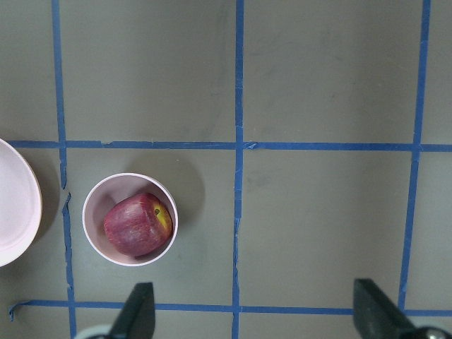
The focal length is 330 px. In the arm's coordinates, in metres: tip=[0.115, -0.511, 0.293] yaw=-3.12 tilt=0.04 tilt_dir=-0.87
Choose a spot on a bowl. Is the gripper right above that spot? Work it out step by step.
Bowl: at (116, 187)
Going straight down, the gripper lands at: (243, 196)
Gap right in the picture ≈ -0.172 m
Gap up in the picture ≈ 0.017 m
Picture right, in the arm's axes = (cos(yaw), sin(yaw)) = (cos(-3.12), sin(-3.12)) = (-1.000, -0.022)
Picture up, in the arm's axes = (-sin(yaw), cos(yaw)) = (0.022, -1.000)
Move = gap right × picture right + gap up × picture up = -0.172 × (-1.000, -0.022) + 0.017 × (0.022, -1.000) = (0.172, -0.013) m
Target = tip + move = (0.115, -0.511) + (0.172, -0.013) = (0.287, -0.524) m
Length of the move = √(0.172² + (-0.013)²) = 0.172 m
Lined up (within 0.02 m)? 0.172 ≥ 0.02, so no
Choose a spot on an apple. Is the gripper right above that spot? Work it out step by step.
Apple: at (138, 222)
Going straight down, the gripper lands at: (243, 196)
Gap right in the picture ≈ -0.125 m
Gap up in the picture ≈ -0.018 m
Picture right, in the arm's axes = (cos(yaw), sin(yaw)) = (cos(-3.12), sin(-3.12)) = (-1.000, -0.022)
Picture up, in the arm's axes = (-sin(yaw), cos(yaw)) = (0.022, -1.000)
Move = gap right × picture right + gap up × picture up = -0.125 × (-1.000, -0.022) + (-0.018) × (0.022, -1.000) = (0.125, 0.021) m
Target = tip + move = (0.115, -0.511) + (0.125, 0.021) = (0.240, -0.490) m
Length of the move = √(0.125² + 0.021²) = 0.127 m
Lined up (within 0.02 m)? 0.127 ≥ 0.02, so no
